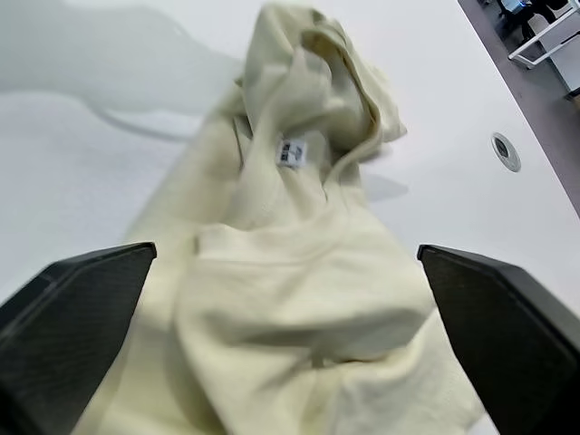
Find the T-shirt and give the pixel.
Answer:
[299, 273]

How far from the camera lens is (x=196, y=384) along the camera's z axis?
106 millimetres

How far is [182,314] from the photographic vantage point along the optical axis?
0.357 feet

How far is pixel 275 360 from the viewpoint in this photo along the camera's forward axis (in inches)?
4.63

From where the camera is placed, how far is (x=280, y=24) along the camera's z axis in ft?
0.531

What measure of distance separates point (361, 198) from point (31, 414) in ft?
0.608

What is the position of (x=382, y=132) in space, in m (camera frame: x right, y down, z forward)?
(0.070, -0.075, 0.206)

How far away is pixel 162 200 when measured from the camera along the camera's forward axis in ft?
0.441

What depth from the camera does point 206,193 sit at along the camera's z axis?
0.477 ft

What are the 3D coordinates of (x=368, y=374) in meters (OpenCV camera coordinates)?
(0.040, 0.072, 0.140)

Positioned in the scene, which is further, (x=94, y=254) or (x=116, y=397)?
(x=116, y=397)

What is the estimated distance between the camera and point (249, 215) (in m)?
0.145

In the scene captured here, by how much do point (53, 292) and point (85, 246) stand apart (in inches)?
2.64

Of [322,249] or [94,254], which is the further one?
[322,249]

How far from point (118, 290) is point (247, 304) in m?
0.049

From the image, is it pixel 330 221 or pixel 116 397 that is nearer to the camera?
pixel 116 397

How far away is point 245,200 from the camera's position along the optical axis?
5.79 inches

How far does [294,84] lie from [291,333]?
0.132 meters
